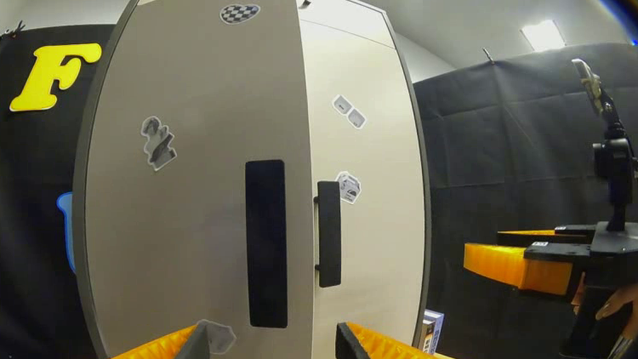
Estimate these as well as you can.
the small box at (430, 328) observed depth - 0.526 m
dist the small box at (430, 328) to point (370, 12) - 0.835 m
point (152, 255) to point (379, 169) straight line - 0.329 m
